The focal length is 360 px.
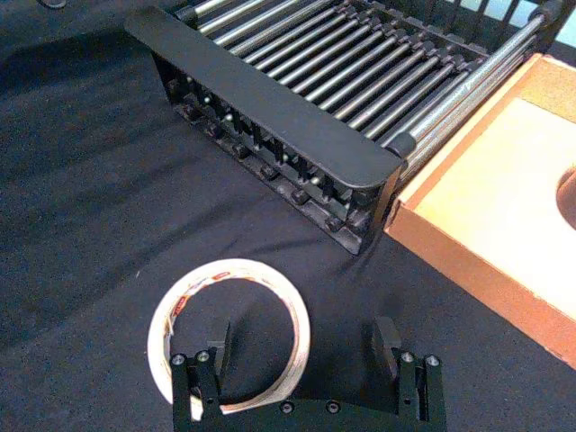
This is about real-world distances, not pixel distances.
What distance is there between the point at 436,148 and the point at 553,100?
16.1 cm

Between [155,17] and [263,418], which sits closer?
[263,418]

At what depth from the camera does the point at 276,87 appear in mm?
199

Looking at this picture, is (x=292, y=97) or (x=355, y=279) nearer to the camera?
(x=292, y=97)

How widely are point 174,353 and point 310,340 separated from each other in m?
0.081

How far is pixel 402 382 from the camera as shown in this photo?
14.6 cm

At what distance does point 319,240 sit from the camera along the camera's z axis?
9.67 inches

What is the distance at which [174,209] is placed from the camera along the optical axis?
26.4 cm

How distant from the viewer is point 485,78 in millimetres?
226

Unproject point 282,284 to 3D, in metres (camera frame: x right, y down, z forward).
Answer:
(-0.005, 0.039, 0.220)

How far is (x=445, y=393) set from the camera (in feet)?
0.629

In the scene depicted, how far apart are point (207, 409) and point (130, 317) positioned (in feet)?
0.353

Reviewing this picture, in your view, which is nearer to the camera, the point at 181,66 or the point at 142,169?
the point at 181,66

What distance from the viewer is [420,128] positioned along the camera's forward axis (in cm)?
19.2

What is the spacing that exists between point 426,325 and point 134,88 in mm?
330

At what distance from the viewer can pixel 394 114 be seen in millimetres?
292

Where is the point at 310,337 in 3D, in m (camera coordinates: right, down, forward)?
(0.012, 0.069, 0.210)

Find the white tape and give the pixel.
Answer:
(229, 328)
